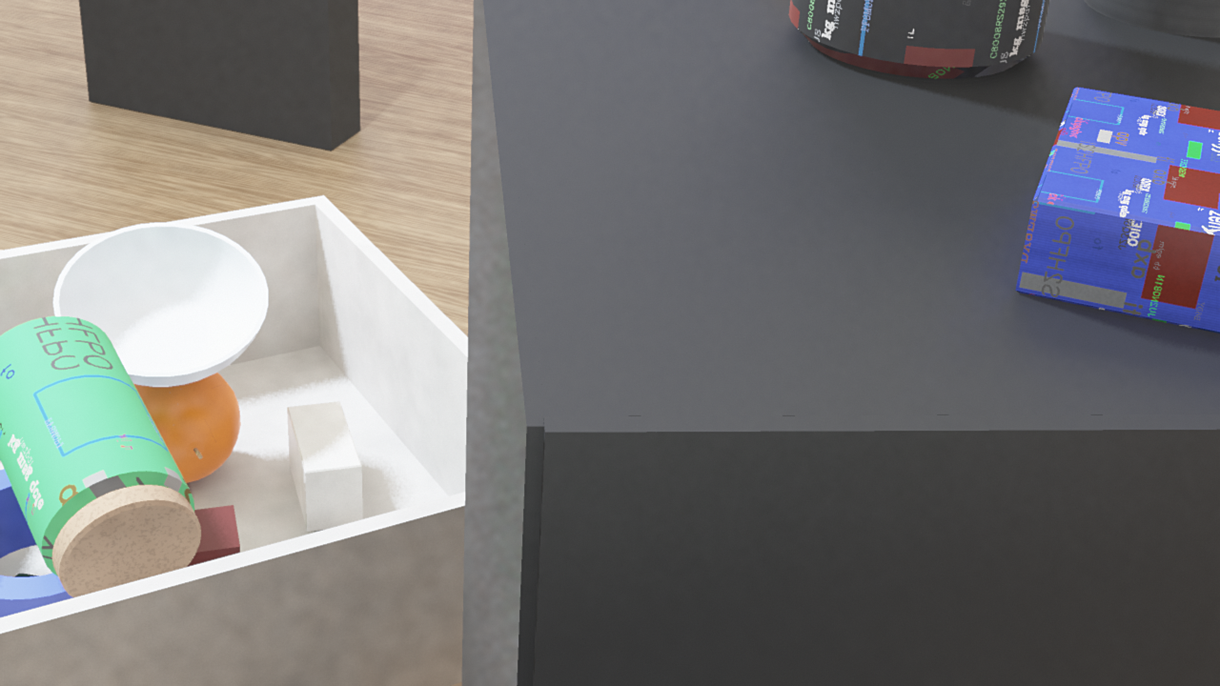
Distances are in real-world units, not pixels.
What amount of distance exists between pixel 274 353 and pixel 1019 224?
87.7 cm

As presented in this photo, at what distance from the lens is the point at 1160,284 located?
0.379m

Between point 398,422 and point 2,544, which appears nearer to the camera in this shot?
point 2,544

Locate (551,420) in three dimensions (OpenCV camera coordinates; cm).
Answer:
(-1.2, 1.5, 33.0)

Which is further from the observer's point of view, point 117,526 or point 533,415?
point 117,526

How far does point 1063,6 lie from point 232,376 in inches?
29.77

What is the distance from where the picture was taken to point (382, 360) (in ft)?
3.730

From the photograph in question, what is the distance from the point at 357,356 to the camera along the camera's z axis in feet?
3.868

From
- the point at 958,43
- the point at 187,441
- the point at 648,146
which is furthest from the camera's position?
the point at 187,441

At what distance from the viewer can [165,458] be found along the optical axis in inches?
33.42

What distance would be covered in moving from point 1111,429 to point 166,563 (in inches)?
24.15

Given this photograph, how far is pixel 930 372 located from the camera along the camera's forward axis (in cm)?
35.7

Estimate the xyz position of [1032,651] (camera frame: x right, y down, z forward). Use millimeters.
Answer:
(94, 68, 366)

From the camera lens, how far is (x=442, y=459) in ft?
3.536

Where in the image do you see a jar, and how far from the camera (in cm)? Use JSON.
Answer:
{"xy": [89, 459], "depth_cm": 82.4}

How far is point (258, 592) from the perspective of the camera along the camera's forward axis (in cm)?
82.5

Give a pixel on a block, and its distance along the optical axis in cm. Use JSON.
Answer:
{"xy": [324, 465], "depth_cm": 102.3}

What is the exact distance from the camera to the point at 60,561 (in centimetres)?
80.9

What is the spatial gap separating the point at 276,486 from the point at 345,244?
0.595 feet
